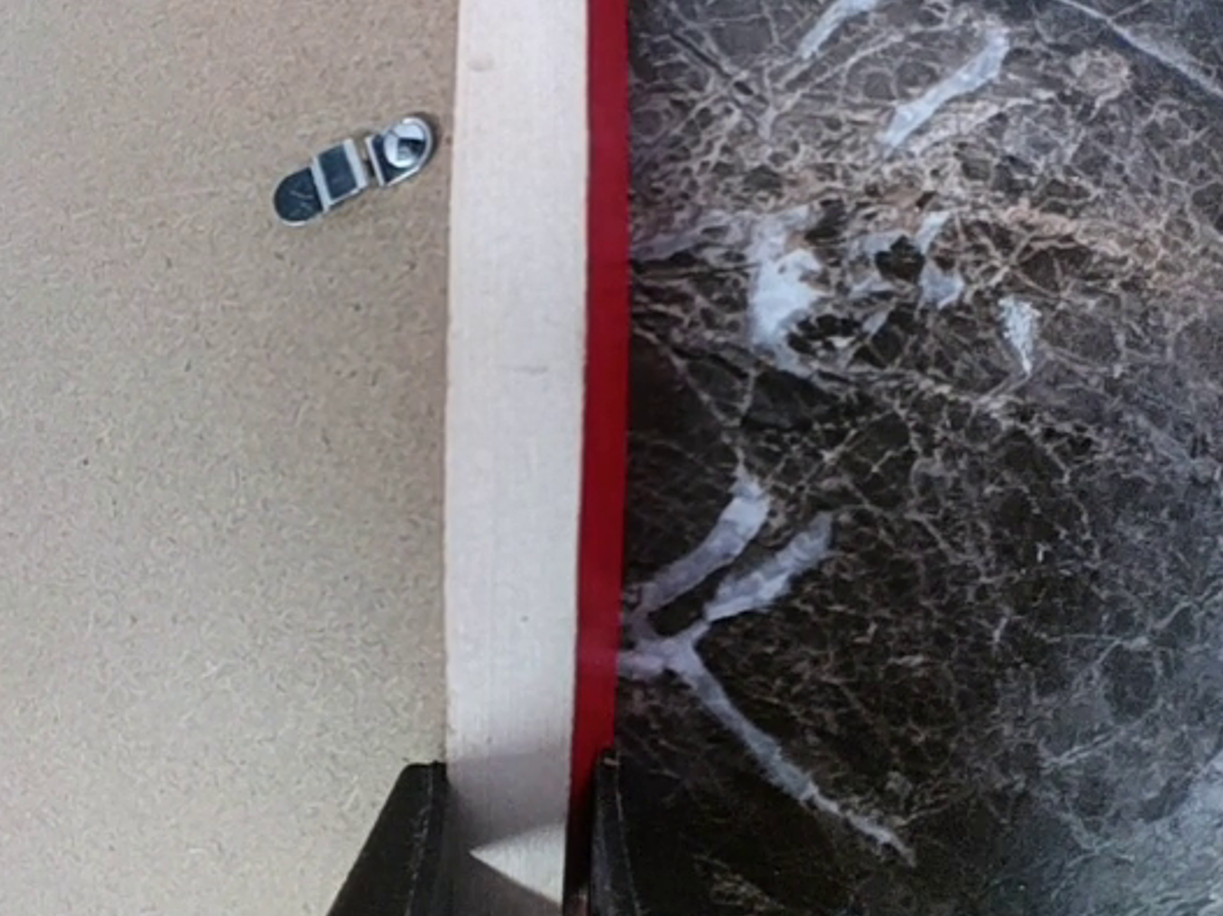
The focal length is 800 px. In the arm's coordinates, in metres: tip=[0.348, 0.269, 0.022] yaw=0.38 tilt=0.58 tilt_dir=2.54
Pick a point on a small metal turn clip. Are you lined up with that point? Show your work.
Small metal turn clip: at (396, 152)
Where the gripper would land: (521, 796)
Offset right in the picture ≈ -0.017 m
Offset up in the picture ≈ 0.083 m
Picture right, in the arm's axes = (cos(yaw), sin(yaw)) = (cos(0.38), sin(0.38)) = (0.929, 0.371)
Picture up, in the arm's axes = (-sin(yaw), cos(yaw)) = (-0.371, 0.929)
Move = offset right × picture right + offset up × picture up = -0.017 × (0.929, 0.371) + 0.083 × (-0.371, 0.929) = (-0.047, 0.071) m
Target = tip + move = (0.348, 0.269) + (-0.047, 0.071) = (0.301, 0.340) m
Distance to move = √((-0.047)² + 0.071²) = 0.085 m
Lined up (within 0.02 m)? 0.085 ≥ 0.02, so no
